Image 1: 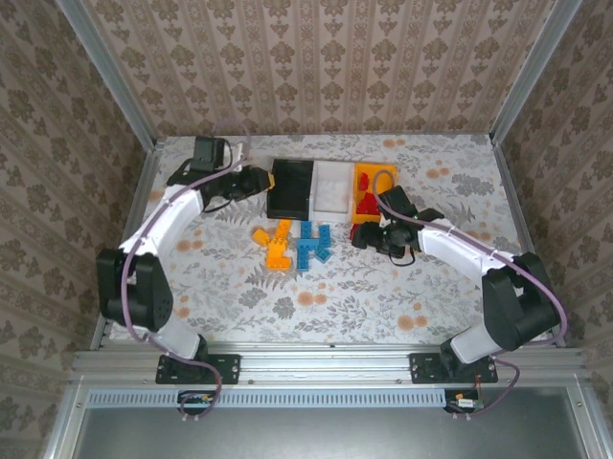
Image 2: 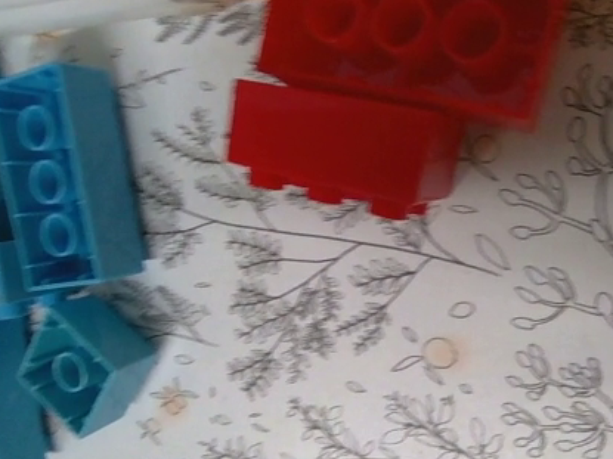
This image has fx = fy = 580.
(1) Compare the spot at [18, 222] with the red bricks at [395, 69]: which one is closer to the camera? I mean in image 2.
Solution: The red bricks at [395, 69]
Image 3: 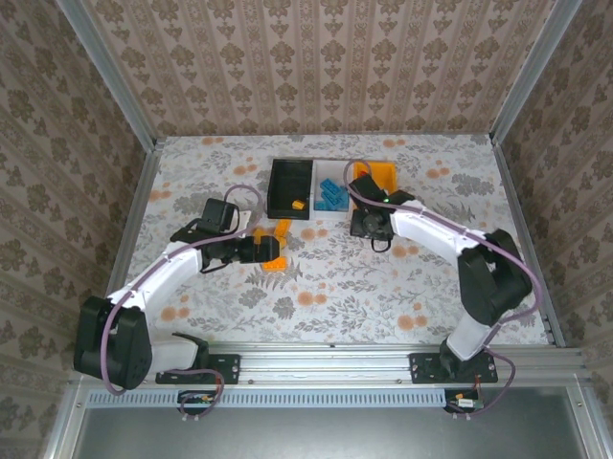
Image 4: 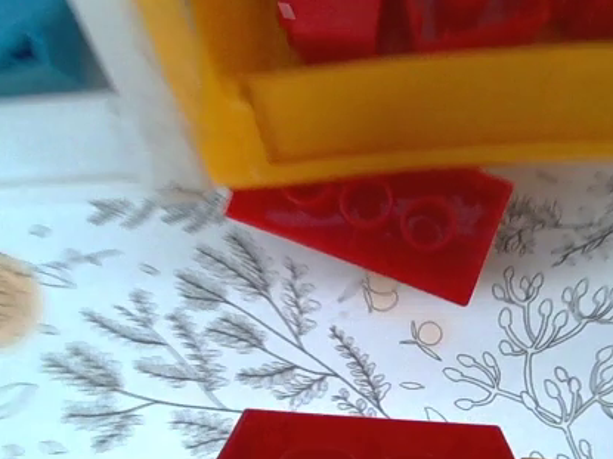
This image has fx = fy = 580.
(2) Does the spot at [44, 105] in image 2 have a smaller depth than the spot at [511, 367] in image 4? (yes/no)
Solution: No
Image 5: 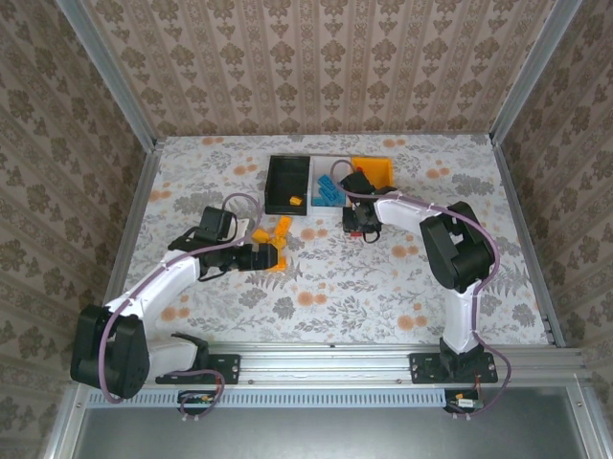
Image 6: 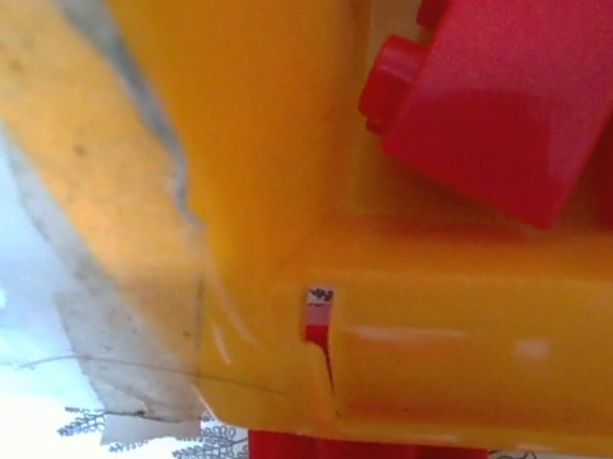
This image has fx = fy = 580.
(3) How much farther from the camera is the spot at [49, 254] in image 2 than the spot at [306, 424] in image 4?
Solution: 0.102 m
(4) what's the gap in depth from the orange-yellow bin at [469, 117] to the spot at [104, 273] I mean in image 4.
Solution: 0.060 m
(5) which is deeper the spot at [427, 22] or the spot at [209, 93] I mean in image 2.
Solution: The spot at [209, 93]
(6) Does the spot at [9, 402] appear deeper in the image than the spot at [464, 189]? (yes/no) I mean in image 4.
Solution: Yes
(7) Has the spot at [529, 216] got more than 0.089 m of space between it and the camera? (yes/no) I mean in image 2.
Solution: Yes
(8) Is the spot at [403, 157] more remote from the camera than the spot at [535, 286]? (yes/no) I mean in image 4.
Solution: No
